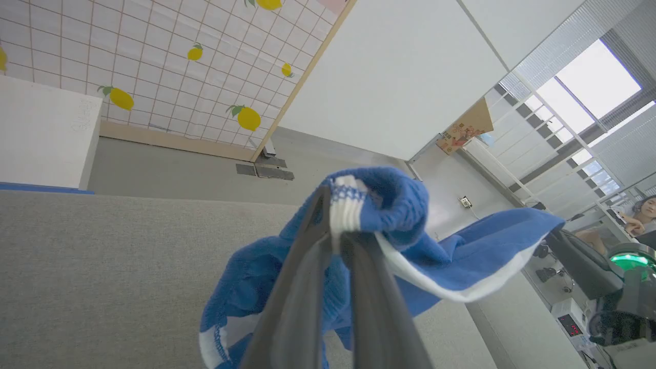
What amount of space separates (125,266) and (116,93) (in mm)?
573

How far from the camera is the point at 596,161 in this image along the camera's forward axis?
2.658 meters

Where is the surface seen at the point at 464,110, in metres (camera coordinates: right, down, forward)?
(0.823, -0.378, 1.475)

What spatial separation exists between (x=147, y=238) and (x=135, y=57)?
1.666ft

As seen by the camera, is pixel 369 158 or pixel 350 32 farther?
pixel 369 158

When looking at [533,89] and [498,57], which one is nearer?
[498,57]

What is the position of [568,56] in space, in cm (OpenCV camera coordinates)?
(247.8, -120.1, 242.5)

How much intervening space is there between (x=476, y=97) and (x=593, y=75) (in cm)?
232.3

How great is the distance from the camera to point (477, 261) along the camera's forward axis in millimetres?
166

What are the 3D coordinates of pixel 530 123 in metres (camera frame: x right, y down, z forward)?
(2.402, -0.594, 2.869)

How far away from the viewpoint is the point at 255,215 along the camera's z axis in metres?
0.423

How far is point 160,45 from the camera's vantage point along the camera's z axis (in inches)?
22.70

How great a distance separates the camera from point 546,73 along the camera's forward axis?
2575 mm

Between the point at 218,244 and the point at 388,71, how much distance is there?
3.232 ft

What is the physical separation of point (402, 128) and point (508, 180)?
2.589 meters

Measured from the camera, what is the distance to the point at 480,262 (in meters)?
0.164

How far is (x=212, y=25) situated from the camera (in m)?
0.582

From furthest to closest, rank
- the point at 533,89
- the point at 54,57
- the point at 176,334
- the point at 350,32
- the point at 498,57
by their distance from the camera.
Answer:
the point at 533,89 > the point at 498,57 > the point at 350,32 > the point at 54,57 > the point at 176,334

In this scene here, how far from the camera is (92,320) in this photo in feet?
0.727

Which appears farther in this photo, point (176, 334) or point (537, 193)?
point (537, 193)

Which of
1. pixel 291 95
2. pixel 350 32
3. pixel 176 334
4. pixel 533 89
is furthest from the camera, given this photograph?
pixel 533 89

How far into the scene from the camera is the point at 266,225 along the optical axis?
41.8 cm

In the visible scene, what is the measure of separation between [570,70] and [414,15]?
9.500 feet
